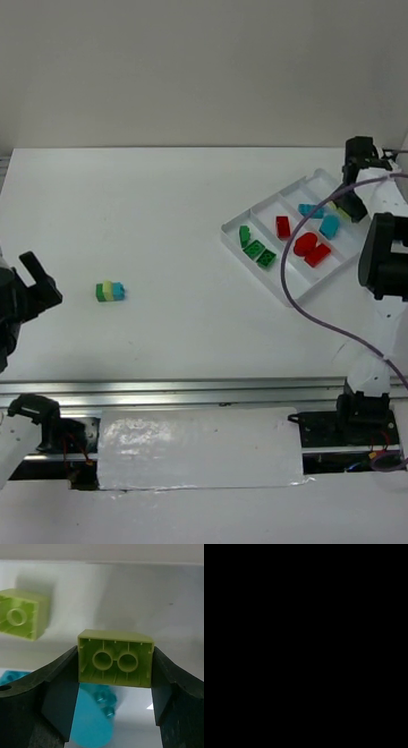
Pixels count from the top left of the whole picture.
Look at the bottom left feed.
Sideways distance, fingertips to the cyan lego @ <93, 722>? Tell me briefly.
Laterally, the cyan lego @ <93, 722> lies away from the gripper tips by 1.8 cm left.
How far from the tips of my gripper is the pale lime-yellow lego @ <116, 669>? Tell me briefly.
Distance from the claw tips to the pale lime-yellow lego @ <116, 669> is estimated at 1.6 cm.
